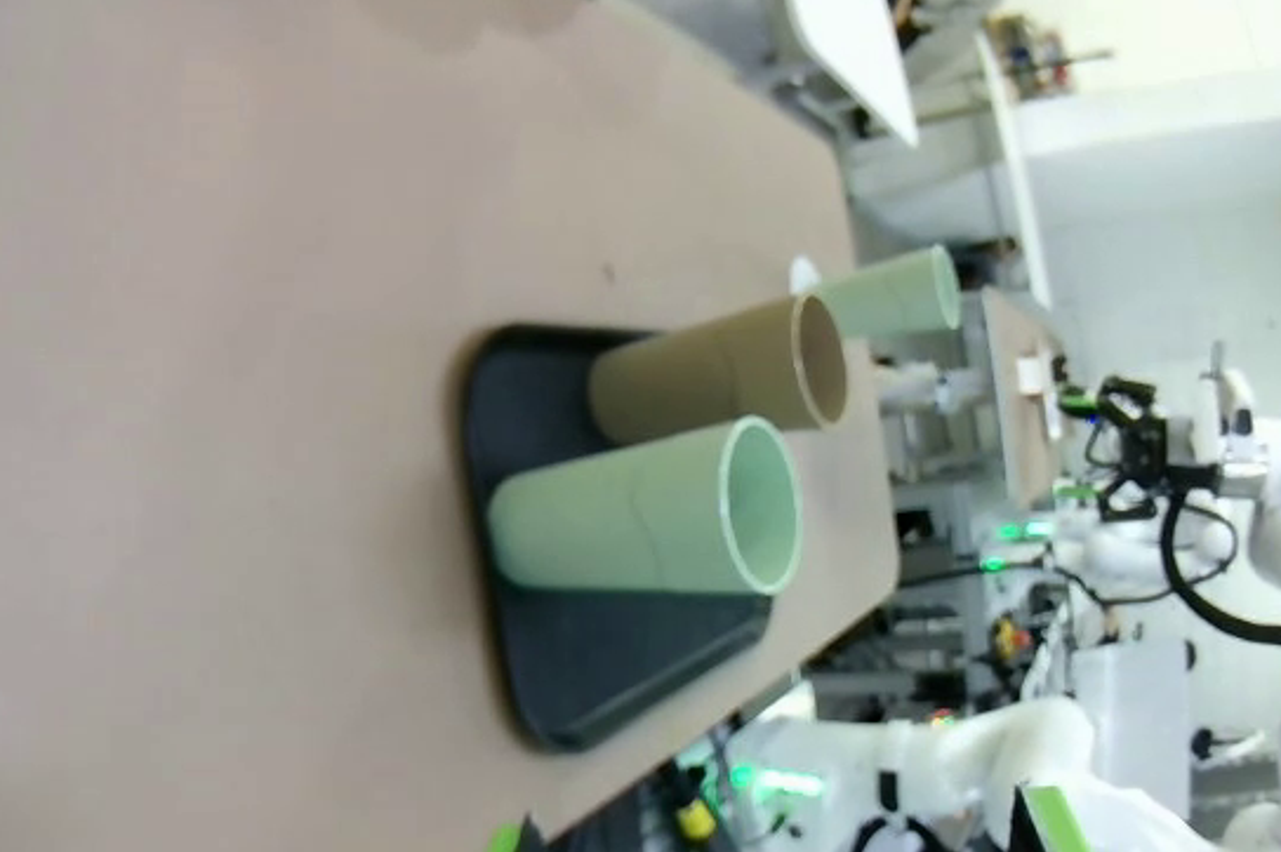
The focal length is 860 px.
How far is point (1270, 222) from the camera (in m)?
3.706
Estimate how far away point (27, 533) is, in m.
0.250
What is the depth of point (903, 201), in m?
3.642
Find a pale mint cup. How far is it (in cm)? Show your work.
Location: (905, 293)
Opposite edges: (880, 262), (898, 333)
Span in pixels = sqrt((898 - 880)^2 + (333 - 262)^2) = 73 px
Real span ≈ 7.6 cm
Depth = focal length * real span / span in pixels = 860 * 7.6 / 73 = 89.5 cm
